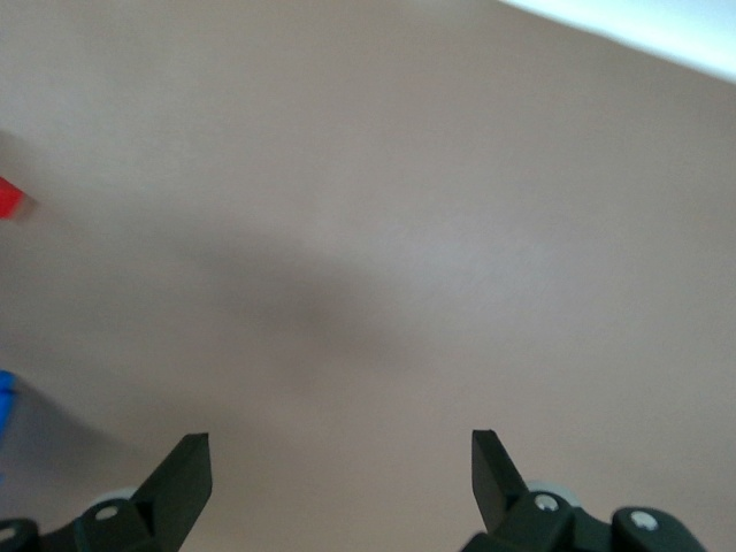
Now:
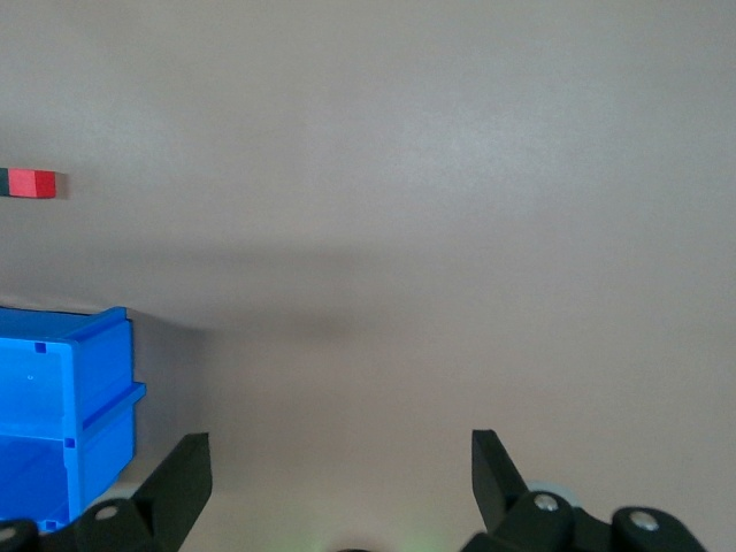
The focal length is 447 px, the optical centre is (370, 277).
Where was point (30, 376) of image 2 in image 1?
out of view
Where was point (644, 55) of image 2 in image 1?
[697, 296]
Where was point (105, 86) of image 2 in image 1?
[89, 121]
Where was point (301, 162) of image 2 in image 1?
[280, 280]
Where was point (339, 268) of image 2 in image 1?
[283, 415]
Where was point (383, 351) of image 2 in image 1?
[302, 530]
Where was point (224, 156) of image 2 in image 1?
[195, 243]
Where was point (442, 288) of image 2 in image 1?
[395, 478]
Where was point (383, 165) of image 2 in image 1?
[373, 315]
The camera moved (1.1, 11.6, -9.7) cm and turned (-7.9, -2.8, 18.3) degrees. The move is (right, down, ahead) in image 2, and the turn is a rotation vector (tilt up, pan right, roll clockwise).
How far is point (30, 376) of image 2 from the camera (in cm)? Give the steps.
Match in image 1: out of view, so can't triangulate
Depth by eye ≈ 66.6 cm
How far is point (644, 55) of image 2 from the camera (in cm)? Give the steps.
Match in image 1: (697, 296)
Lens distortion: small
With the camera's turn undone = (697, 296) rotated by (7.9, 2.8, -18.3) degrees = (717, 121)
Parallax in x = 717 - 644 = 73 px
Pixels from centre = 717 - 370 = 347 px
Depth = (focal length * move right - pixels from centre * move ahead) / parallax = (447 * 1.1 - 347 * (-9.7)) / 73 = (491.7 - (-3365.9)) / 73 = 3857.6 / 73 = 52.8 cm
